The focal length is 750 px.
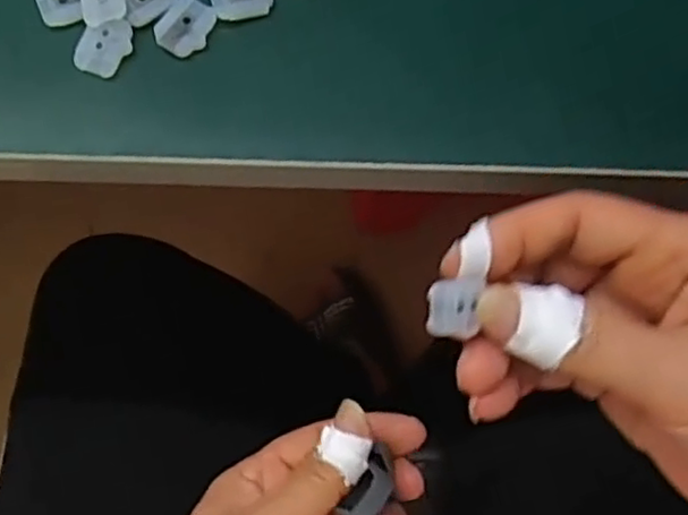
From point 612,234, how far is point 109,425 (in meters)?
0.46

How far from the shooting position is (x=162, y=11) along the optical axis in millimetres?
260

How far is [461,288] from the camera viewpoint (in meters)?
0.23

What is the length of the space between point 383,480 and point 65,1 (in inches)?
8.28

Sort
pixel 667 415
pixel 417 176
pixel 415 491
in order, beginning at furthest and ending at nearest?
pixel 415 491, pixel 417 176, pixel 667 415

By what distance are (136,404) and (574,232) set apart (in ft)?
1.48

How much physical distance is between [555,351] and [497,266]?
0.097ft

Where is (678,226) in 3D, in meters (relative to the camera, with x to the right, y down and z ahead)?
(0.095, -0.009, 0.229)

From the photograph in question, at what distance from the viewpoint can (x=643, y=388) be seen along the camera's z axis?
215 millimetres

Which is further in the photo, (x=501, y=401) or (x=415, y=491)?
(x=415, y=491)

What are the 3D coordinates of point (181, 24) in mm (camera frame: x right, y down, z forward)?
(-58, -83, 259)

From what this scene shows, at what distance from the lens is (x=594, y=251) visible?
237 mm

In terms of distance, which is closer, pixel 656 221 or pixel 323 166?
pixel 656 221

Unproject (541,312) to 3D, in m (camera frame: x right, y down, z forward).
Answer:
(0.056, 0.016, 0.227)

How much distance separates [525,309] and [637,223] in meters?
0.04

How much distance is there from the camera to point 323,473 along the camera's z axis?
27.4 cm

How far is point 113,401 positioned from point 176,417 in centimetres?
6.8

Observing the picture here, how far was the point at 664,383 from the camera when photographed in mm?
212

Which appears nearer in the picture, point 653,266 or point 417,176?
point 653,266

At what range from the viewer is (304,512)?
26.8cm

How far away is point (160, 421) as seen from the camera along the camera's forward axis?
618mm

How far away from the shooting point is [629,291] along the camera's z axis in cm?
24.1

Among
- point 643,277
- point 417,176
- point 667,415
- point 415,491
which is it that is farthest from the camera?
point 415,491
